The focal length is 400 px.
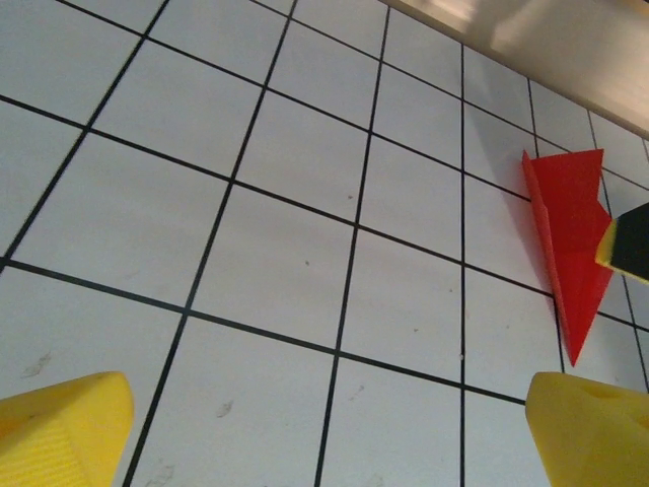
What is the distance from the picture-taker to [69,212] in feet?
0.783

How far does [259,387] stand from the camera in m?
0.238

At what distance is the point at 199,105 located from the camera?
30.5cm

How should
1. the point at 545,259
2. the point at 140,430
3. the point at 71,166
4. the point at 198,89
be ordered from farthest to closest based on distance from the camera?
the point at 545,259, the point at 198,89, the point at 71,166, the point at 140,430

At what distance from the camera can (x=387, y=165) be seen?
35.0 cm

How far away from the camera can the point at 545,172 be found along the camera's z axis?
405 mm

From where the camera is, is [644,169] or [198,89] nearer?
[198,89]

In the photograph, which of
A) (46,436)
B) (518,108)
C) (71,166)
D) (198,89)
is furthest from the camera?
(518,108)

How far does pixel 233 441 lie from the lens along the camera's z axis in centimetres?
22.1

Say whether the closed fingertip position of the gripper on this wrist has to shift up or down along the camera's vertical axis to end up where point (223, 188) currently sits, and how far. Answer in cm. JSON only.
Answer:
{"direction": "up", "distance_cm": 7.5}

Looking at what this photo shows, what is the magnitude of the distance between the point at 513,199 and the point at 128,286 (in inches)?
13.77

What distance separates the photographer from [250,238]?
275 millimetres

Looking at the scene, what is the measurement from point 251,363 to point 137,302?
2.99 inches

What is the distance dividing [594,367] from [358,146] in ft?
0.917

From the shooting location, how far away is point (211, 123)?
0.991ft

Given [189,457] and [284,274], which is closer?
[189,457]

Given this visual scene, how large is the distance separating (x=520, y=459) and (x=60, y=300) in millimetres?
315

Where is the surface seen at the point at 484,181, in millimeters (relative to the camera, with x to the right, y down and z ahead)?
(157, -63, 390)

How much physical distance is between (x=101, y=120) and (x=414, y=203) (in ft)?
0.804

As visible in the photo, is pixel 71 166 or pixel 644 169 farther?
pixel 644 169

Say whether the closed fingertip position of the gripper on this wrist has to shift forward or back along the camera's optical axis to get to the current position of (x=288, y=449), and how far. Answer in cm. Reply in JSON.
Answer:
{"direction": "forward", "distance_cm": 13.6}

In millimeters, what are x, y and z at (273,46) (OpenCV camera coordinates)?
(-45, -180, 360)

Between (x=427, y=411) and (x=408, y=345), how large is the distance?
1.77 inches

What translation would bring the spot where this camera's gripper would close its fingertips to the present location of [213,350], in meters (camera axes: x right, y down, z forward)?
(-0.066, 0.028, 0.143)

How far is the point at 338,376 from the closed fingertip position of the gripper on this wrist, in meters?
0.172

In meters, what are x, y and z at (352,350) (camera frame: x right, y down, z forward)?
(0.020, 0.070, 0.269)

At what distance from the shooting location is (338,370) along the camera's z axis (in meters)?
0.259
